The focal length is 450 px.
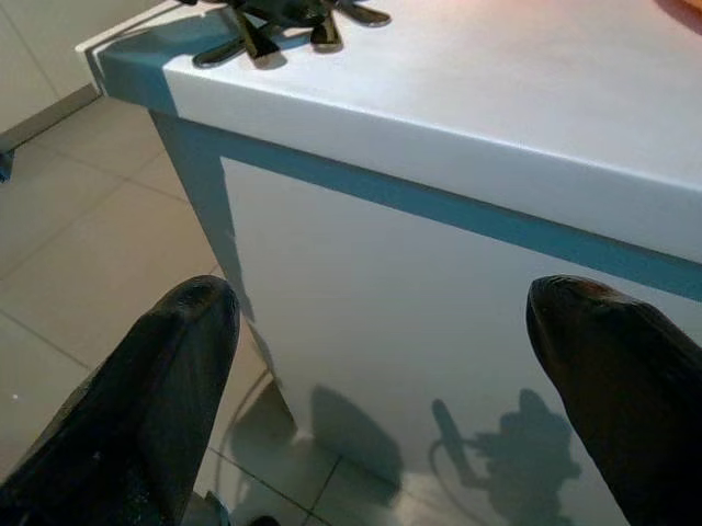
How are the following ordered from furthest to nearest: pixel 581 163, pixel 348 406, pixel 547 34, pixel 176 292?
pixel 348 406, pixel 547 34, pixel 581 163, pixel 176 292

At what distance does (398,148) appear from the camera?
21.7 cm

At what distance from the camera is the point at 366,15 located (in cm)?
28.7

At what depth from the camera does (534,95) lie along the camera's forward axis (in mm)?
212

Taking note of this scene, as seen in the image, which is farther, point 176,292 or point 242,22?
point 242,22

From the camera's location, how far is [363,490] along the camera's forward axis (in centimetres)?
78.4

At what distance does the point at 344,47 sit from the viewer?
26.4 centimetres

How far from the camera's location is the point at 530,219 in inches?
8.55

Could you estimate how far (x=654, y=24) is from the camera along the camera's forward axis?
251 mm

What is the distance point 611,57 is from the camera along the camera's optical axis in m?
0.231

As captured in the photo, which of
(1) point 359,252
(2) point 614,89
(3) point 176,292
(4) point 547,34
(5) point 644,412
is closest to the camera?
(5) point 644,412

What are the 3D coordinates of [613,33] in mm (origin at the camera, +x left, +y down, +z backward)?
(-146, -125, -248)

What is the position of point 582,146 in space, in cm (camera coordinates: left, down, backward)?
(-9.5, -4.6, -18.4)

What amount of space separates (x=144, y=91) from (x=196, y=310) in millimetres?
269

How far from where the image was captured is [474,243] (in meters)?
0.249

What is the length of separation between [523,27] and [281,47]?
0.145 metres

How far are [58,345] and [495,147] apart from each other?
44.89 inches

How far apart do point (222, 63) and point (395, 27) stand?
109mm

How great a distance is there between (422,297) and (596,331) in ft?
0.783

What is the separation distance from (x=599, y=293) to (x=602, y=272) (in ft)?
0.501

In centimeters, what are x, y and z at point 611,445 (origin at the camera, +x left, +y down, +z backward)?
(-4.4, 3.2, -7.5)

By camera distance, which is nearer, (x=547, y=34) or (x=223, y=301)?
(x=223, y=301)
